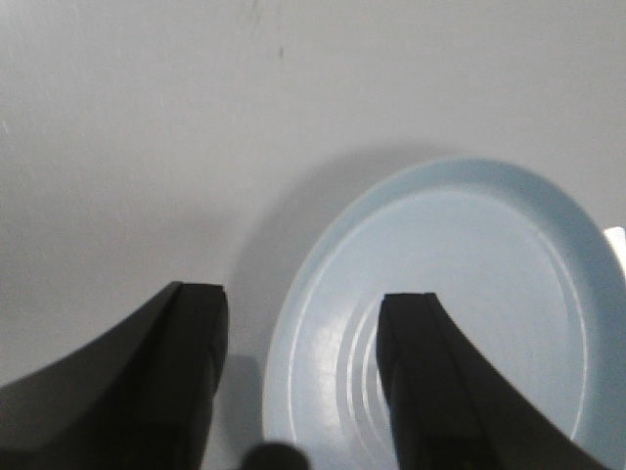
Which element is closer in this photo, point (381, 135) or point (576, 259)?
point (381, 135)

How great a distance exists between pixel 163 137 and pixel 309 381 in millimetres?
109

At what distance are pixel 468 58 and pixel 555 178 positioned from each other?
0.07 metres

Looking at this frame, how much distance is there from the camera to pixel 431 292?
21.1 centimetres

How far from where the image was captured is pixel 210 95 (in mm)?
180

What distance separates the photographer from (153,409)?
0.249ft

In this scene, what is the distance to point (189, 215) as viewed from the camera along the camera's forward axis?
0.18 metres

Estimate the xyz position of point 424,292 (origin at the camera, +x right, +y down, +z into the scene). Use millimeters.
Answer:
(48, 34, 209)

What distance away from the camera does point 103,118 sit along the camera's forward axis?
168 millimetres

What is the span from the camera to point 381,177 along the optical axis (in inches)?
8.00

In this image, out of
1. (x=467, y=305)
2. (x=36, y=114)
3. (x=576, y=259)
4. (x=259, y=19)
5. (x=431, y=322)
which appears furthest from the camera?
(x=576, y=259)

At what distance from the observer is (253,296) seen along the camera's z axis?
0.18m

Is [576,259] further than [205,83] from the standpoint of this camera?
Yes

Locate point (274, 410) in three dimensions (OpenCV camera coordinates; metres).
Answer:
(-0.015, 0.076, 0.186)

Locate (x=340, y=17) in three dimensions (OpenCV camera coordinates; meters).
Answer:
(0.011, -0.080, 0.198)

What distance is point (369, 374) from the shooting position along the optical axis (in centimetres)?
19.9

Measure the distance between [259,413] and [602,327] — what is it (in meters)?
0.17

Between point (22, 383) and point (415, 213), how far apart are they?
16.3 centimetres

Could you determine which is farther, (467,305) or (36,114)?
(467,305)

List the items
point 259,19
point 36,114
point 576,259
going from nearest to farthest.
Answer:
point 36,114, point 259,19, point 576,259

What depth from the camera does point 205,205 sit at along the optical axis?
180mm

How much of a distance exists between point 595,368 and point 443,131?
0.14 meters

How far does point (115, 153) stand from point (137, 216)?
0.02m
